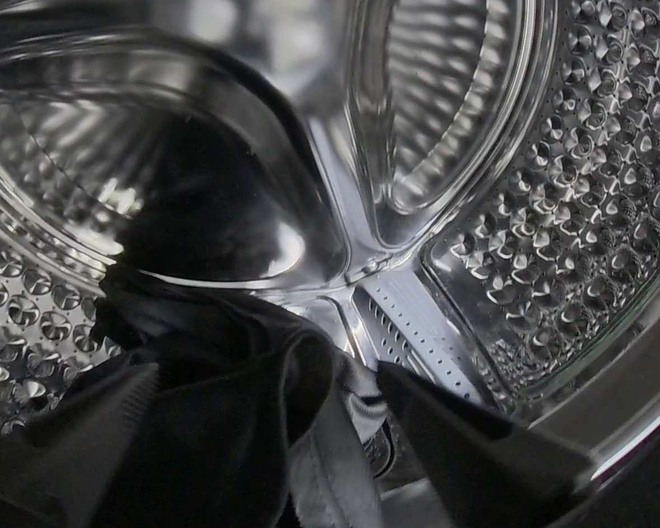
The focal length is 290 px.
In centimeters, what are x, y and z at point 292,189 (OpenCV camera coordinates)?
(-2.6, -5.3, 20.1)

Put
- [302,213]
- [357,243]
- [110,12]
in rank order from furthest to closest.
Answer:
[357,243] → [302,213] → [110,12]

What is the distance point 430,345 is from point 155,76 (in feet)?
0.82

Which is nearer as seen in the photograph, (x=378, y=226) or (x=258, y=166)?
(x=258, y=166)

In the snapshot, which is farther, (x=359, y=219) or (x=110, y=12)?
(x=359, y=219)

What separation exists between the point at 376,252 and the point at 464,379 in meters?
0.14

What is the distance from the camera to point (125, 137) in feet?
0.45

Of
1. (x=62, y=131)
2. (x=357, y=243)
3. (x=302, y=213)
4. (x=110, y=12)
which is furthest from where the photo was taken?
(x=357, y=243)

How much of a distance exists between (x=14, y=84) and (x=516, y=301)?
394 mm

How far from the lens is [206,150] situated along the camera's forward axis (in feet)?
0.53

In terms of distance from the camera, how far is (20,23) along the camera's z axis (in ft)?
0.21

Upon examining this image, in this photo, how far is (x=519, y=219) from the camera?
239 millimetres

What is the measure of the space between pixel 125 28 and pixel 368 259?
26.7 centimetres

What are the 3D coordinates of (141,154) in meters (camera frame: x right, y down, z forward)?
(-0.117, -0.068, 0.147)

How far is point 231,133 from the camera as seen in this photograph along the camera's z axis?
156 millimetres

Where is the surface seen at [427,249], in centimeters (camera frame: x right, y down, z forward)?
(10.1, -1.3, 30.2)

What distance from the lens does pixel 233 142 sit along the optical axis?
0.16 meters

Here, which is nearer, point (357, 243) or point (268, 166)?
point (268, 166)

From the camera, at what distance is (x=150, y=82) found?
11.8 cm

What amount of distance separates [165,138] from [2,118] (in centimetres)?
12.0

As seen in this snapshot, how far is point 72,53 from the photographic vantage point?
3.51 inches

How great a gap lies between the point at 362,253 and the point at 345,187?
8.0 centimetres

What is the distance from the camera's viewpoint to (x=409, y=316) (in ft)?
0.77
